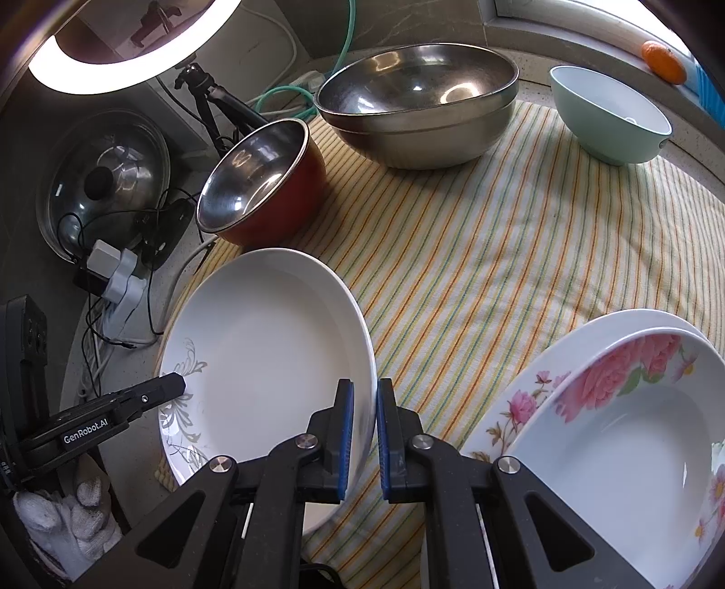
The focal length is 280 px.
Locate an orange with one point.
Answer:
[663,54]

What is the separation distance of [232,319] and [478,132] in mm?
202

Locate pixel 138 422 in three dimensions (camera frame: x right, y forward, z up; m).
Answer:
(-0.295, 0.255, -0.141)

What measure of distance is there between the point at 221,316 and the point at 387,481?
170 millimetres

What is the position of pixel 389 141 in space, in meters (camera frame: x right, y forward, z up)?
(0.014, 0.135, 0.097)

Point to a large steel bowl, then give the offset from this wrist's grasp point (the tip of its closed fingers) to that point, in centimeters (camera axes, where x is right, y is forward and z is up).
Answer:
(422, 99), offset (4.4, 3.9, 20.4)

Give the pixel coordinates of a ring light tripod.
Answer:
(207, 94)

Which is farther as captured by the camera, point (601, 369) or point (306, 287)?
point (306, 287)

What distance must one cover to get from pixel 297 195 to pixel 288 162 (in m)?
0.066

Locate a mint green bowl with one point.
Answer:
[606,117]

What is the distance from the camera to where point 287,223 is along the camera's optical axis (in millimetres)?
177

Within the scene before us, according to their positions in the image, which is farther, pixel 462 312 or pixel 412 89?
pixel 412 89

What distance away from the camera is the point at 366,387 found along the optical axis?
118mm

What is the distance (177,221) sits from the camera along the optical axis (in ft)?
1.139

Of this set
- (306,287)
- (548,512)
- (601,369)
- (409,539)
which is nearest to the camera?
(548,512)

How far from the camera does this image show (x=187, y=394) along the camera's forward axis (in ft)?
0.584

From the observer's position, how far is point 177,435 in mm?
158

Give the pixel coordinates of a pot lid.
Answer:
(99, 181)

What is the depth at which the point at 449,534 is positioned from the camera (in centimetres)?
4.3

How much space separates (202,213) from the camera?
0.186 metres

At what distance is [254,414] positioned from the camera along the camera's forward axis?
16.2 cm

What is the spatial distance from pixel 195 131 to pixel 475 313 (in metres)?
0.476
